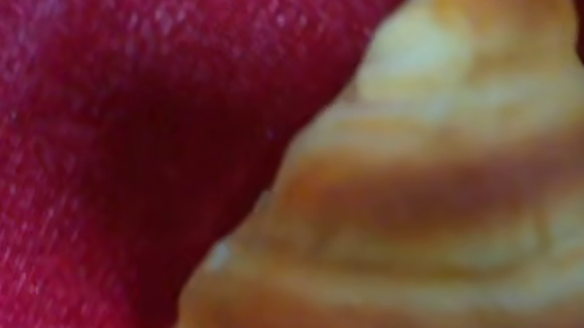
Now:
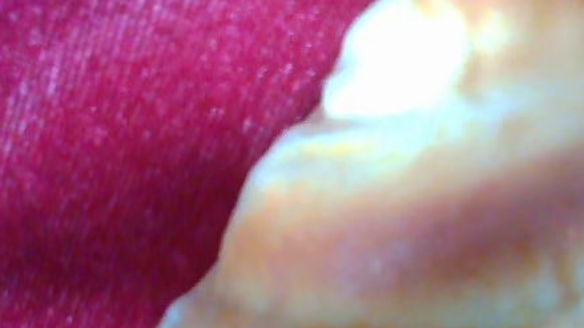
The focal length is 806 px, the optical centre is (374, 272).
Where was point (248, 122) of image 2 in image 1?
[236, 50]
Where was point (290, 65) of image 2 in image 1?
[283, 4]
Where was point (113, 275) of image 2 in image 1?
[111, 181]
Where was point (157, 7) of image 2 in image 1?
out of view
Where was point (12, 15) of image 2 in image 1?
out of view
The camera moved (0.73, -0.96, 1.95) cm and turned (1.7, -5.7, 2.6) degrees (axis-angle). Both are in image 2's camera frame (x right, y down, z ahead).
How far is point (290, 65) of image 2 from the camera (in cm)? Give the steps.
Match in image 1: (283, 4)
Lens distortion: small
Without the rotation = (283, 4) rotated by (-1.7, 5.7, -2.6) degrees = (353, 35)
Parallax in x = 353 - 290 = 63 px
Pixels from centre = 353 - 374 = -21 px
Depth = (focal length * move right - pixels from centre * move ahead) / parallax = (806 * 0.73 - (-21) * 1.95) / 63 = (588.38 - (-40.95)) / 63 = 629.33 / 63 = 10.0 cm
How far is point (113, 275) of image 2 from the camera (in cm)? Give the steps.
Match in image 1: (111, 181)
Lens distortion: small
Without the rotation = (111, 181) rotated by (-1.7, 5.7, -2.6) degrees = (195, 217)
Parallax in x = 195 - 113 = 82 px
Pixels from centre = 195 - 374 = -179 px
Depth = (focal length * move right - pixels from centre * move ahead) / parallax = (806 * 0.73 - (-179) * 1.95) / 82 = (588.38 - (-349.05)) / 82 = 937.43 / 82 = 11.4 cm
